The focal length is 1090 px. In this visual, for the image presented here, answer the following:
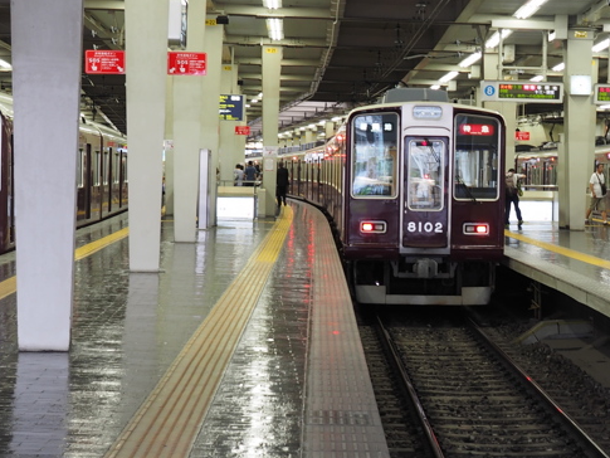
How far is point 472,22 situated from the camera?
2726 cm

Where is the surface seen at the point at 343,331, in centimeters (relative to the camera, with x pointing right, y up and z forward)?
(40, -103, 1103)

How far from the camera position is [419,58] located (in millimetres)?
36063

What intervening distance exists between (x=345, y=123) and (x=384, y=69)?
2311 cm

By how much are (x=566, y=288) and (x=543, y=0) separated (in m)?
12.6

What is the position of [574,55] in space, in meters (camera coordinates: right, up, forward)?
(6.61, 4.26, 26.12)

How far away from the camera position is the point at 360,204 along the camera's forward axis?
16069 mm

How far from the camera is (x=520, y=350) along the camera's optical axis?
14.6 metres

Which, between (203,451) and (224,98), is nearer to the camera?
(203,451)

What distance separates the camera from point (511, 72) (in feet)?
111

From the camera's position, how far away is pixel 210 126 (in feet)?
91.6

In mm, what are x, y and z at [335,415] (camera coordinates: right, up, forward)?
(210, -1269, 7439)

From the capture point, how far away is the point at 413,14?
27.4m

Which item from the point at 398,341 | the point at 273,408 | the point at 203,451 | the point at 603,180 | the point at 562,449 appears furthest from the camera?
the point at 603,180

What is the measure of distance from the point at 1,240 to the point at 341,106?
44.6 metres

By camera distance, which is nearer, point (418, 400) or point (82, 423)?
point (82, 423)

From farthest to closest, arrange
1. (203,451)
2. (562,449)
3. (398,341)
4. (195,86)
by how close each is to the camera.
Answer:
1. (195,86)
2. (398,341)
3. (562,449)
4. (203,451)

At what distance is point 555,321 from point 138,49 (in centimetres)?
721

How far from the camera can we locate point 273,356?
957cm

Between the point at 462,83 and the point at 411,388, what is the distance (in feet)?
103

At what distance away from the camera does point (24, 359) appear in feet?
29.9

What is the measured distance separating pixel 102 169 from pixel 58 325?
20289 millimetres

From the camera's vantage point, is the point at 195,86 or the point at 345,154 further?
the point at 195,86
